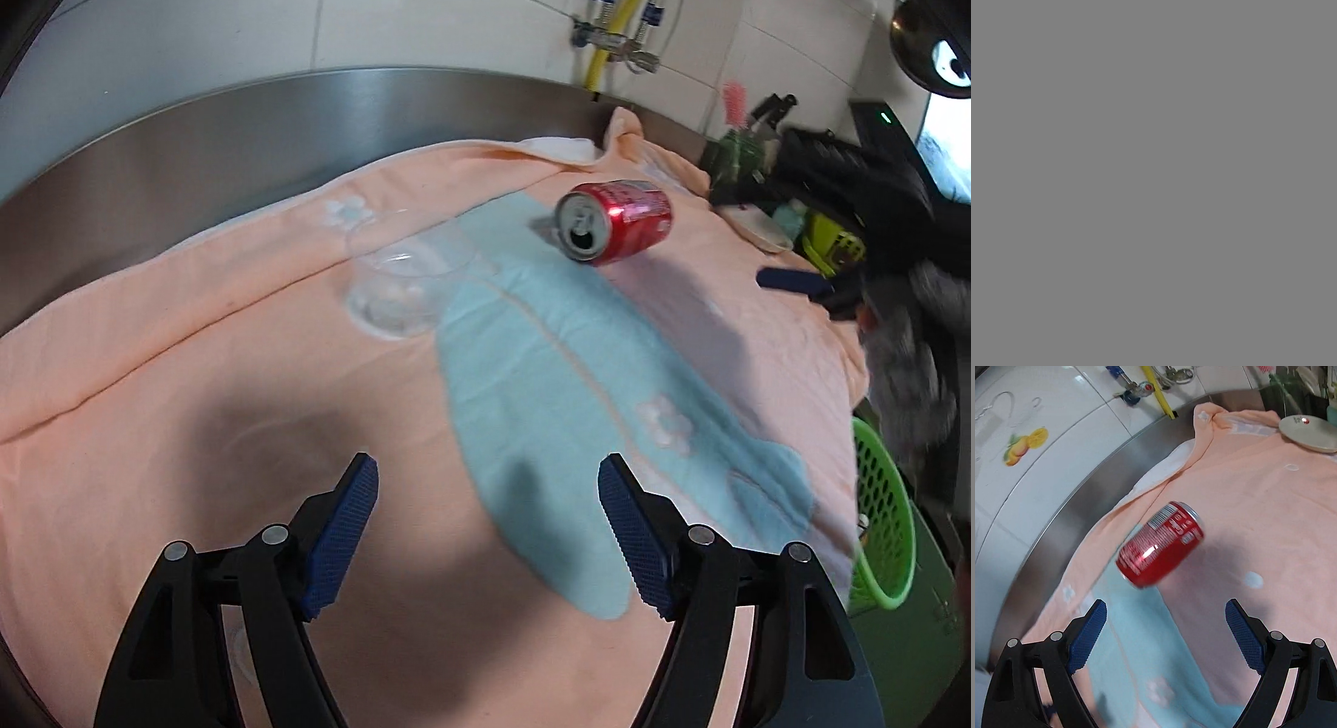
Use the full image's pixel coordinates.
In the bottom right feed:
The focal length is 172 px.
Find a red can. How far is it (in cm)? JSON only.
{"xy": [1162, 544], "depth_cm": 18.8}
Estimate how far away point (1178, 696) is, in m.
0.143
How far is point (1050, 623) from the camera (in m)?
0.285
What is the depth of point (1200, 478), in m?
0.300
